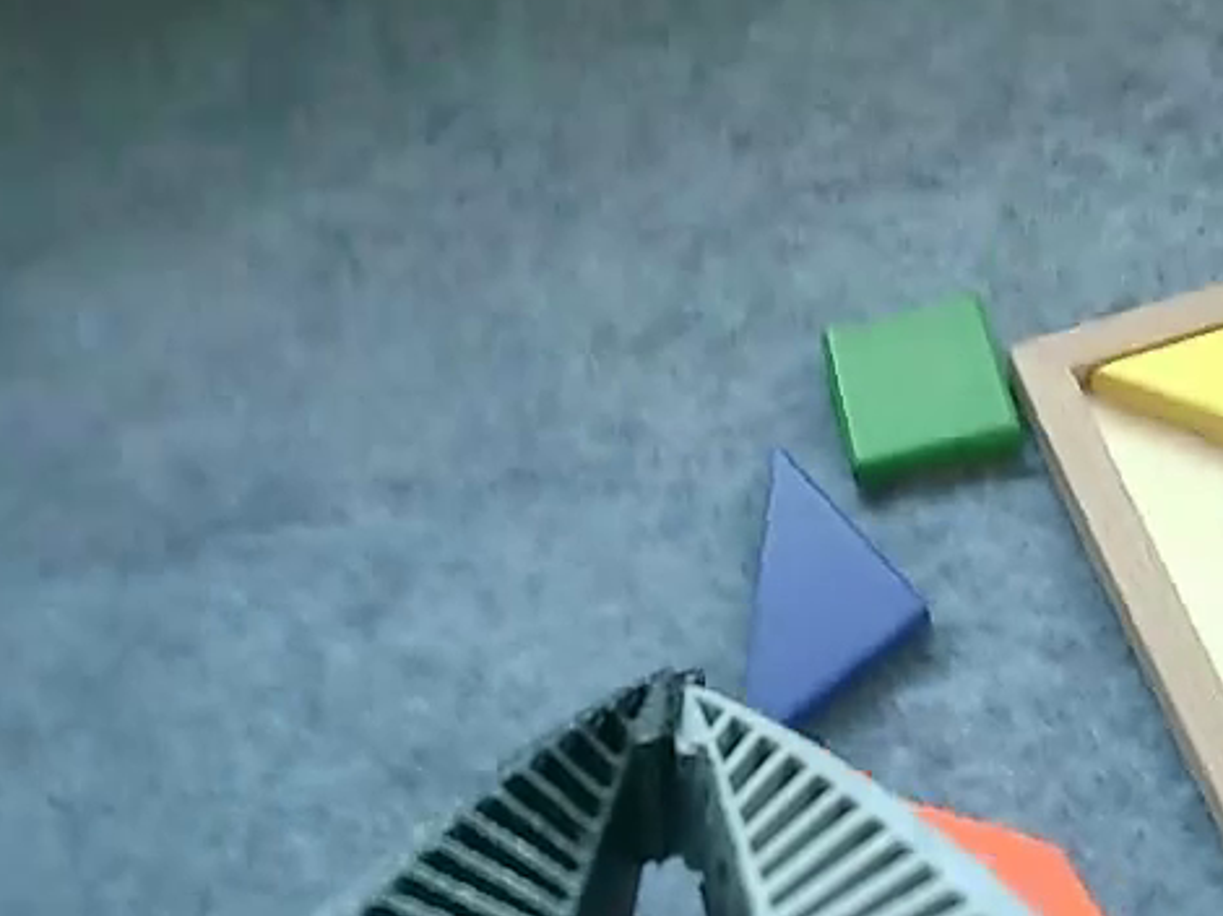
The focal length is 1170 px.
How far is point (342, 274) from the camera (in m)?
0.299
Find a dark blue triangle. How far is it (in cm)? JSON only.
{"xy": [831, 605], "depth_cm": 22.7}
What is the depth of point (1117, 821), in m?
0.209
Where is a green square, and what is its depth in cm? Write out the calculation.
Pixel: (922, 402)
Endpoints: (836, 410), (1000, 373)
Size in pixels = √((1000 − 836)² + (410 − 373)²) = 168 px
True size ≈ 3.4 cm
Distance = focal length × true size / size in pixels = 1170 × 3.4 / 168 = 23.7 cm
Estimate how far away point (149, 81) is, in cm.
34.7
